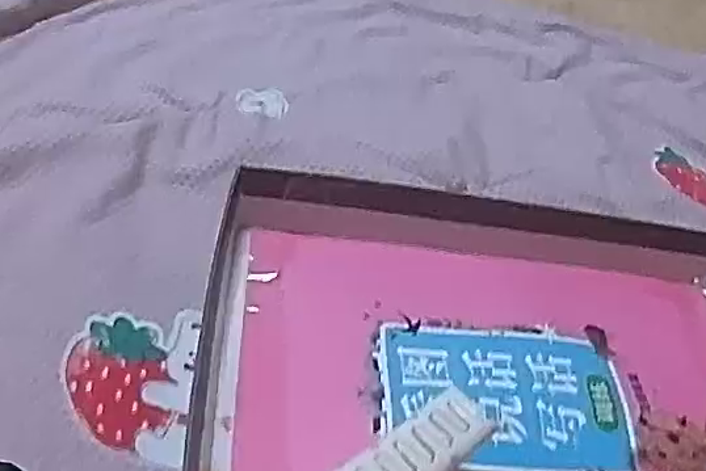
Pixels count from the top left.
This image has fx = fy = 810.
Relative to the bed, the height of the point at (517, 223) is 1.5cm.
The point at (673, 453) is 1.9cm above the bed.
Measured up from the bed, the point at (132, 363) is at 0.0cm.
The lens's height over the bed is 28.4cm.
